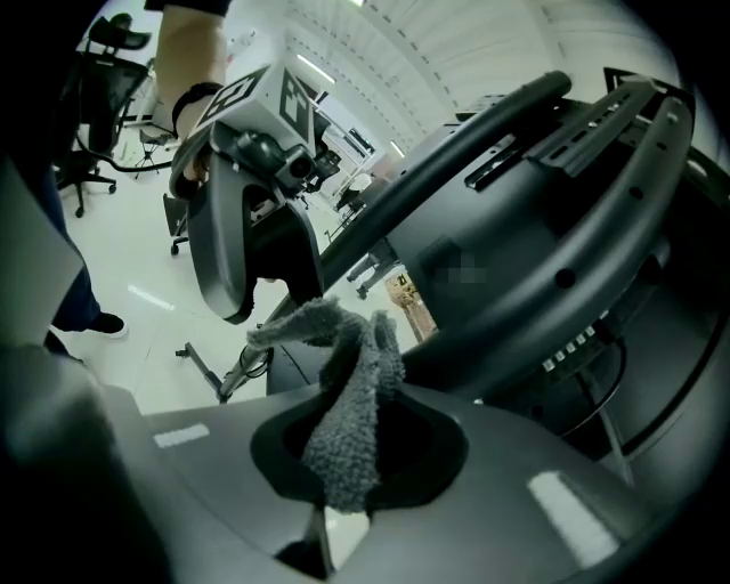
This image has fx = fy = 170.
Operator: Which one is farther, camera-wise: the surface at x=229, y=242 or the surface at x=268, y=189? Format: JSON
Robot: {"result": "surface at x=268, y=189"}
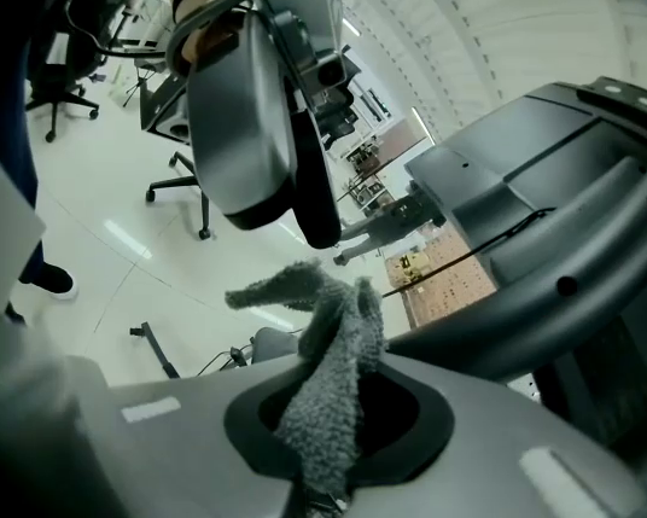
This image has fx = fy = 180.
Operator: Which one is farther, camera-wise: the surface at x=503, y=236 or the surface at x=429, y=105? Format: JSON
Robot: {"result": "surface at x=429, y=105"}
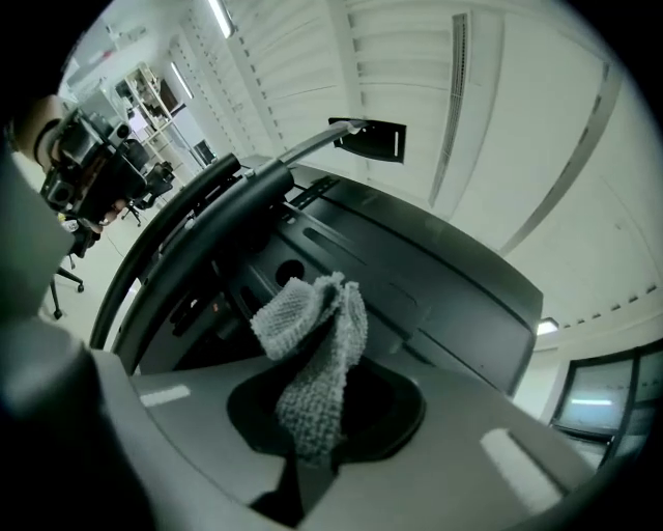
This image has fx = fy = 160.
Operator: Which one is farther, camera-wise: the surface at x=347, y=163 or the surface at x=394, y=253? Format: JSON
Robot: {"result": "surface at x=347, y=163"}
